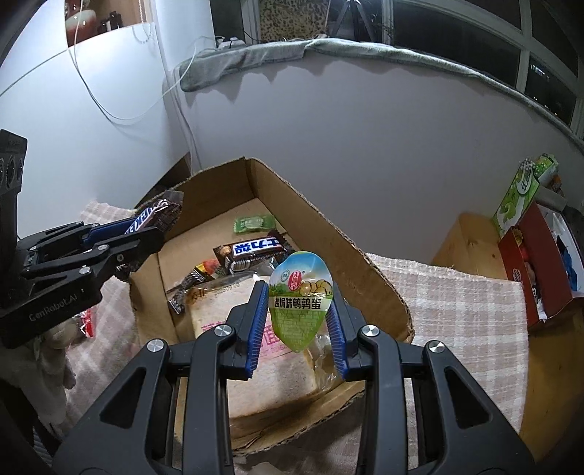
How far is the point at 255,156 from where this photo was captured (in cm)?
67.5

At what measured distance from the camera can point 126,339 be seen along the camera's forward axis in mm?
175

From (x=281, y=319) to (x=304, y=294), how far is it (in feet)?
0.07

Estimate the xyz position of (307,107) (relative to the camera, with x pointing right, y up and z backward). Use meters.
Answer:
(0.037, 0.316, -0.516)

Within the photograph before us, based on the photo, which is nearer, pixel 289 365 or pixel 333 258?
pixel 289 365

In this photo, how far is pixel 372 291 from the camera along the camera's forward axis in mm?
155

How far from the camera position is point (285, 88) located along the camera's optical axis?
49.2 cm

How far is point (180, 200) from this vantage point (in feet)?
0.49

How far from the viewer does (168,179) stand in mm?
747

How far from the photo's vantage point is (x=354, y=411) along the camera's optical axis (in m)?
0.13

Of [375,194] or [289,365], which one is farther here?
[375,194]

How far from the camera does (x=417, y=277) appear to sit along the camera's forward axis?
20.4cm

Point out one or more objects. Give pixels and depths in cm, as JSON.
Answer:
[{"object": "green egg-shaped snack pack", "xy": [301, 300], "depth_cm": 10.2}, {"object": "bagged bread loaf", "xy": [219, 311], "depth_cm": 15.4}, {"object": "small green packet", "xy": [254, 223], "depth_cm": 25.7}]

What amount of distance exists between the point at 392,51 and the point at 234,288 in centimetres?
54.7

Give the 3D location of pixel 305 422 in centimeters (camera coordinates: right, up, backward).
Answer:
(0.7, -10.8, -9.3)

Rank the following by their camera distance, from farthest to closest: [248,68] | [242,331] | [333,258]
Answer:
[248,68], [333,258], [242,331]

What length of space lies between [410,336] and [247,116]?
64.2 centimetres

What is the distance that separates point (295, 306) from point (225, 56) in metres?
0.63
